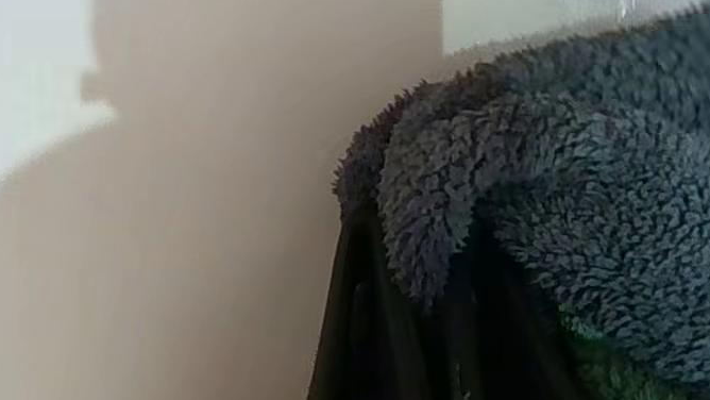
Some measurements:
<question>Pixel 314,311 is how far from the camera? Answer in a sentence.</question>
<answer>The estimated depth of pixel 314,311 from the camera is 13.8cm.</answer>
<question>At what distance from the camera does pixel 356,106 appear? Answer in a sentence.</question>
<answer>Pixel 356,106 sits 14.6cm from the camera.</answer>
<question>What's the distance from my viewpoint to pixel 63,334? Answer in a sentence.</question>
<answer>The camera is separated from pixel 63,334 by 13.1cm.</answer>
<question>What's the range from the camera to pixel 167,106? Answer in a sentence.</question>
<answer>Looking through the camera, pixel 167,106 is about 14.0cm away.</answer>
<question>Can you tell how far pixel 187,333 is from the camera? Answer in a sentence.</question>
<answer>In this image, the depth of pixel 187,333 is roughly 13.4cm.</answer>
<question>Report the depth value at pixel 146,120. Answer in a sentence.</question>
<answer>Measured from the camera, pixel 146,120 is 13.9cm away.</answer>
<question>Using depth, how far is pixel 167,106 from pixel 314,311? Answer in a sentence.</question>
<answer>The real-world distance between pixel 167,106 and pixel 314,311 is approximately 5.1cm.</answer>
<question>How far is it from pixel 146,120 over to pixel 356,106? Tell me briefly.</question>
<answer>Straight-line distance, pixel 146,120 to pixel 356,106: 4.3cm.</answer>
